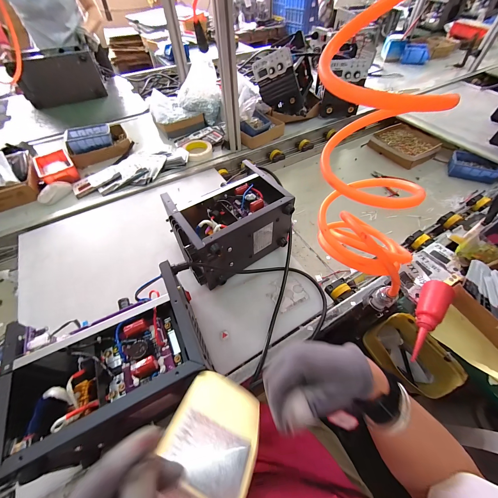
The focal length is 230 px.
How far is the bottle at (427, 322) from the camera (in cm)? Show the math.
Edge pixels: (438, 280), (413, 361)
True size ≈ 16.2 cm
Size in pixels = √((438 − 413)² + (361 − 280)²) = 85 px
Depth = focal length × true size ÷ size in pixels = 230 × 16.2 ÷ 85 = 43.8 cm
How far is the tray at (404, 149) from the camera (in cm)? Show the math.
Edge pixels: (378, 130), (429, 159)
True size ≈ 24.8 cm
Size in pixels = √((429 − 378)² + (159 − 130)²) = 59 px
Depth = focal length × true size ÷ size in pixels = 230 × 24.8 ÷ 59 = 96.7 cm
